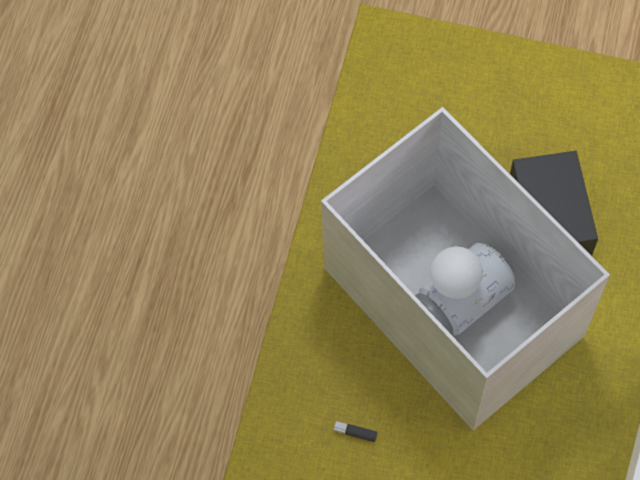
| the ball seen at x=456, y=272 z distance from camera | 6.2 feet |
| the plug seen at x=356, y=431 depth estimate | 6.4 feet |
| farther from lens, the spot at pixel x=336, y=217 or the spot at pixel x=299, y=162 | the spot at pixel x=299, y=162 |
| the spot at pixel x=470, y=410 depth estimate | 6.3 feet |
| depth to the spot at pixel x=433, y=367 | 6.3 feet |
